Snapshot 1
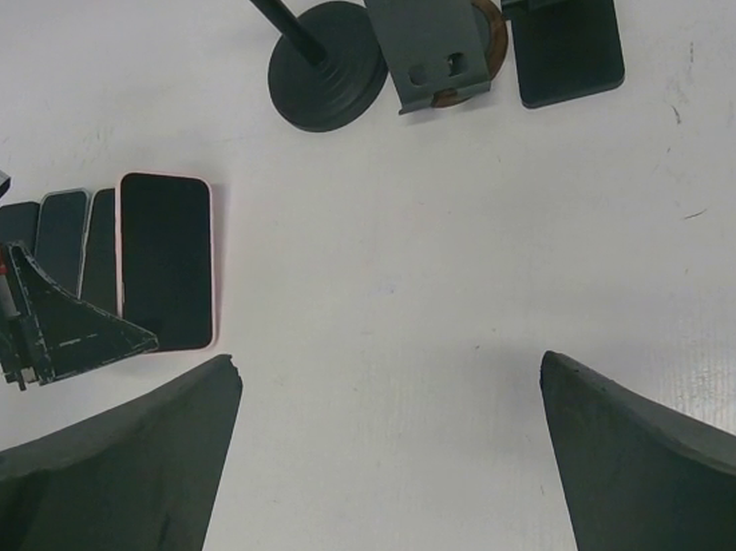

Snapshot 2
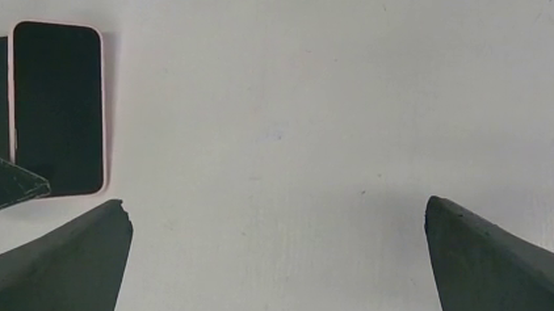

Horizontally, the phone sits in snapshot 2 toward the left.
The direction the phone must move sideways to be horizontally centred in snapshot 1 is right.
